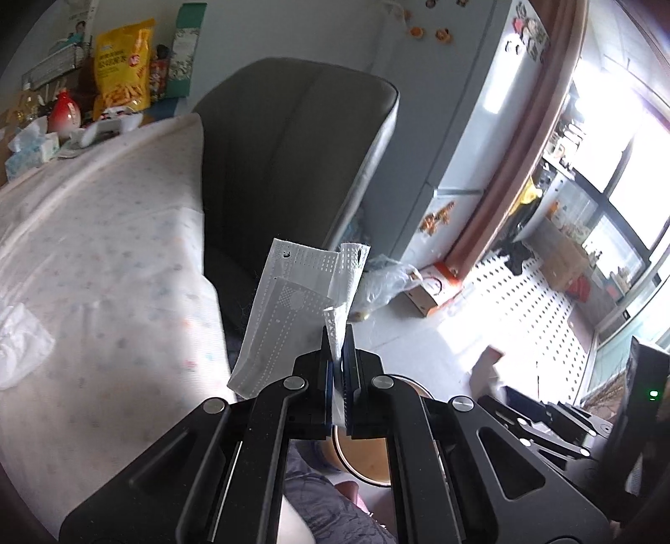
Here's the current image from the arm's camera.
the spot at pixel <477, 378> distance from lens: 182 millimetres
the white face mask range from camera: 126 millimetres
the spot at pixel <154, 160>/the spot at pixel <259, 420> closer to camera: the spot at pixel <259, 420>
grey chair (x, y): <292, 146>
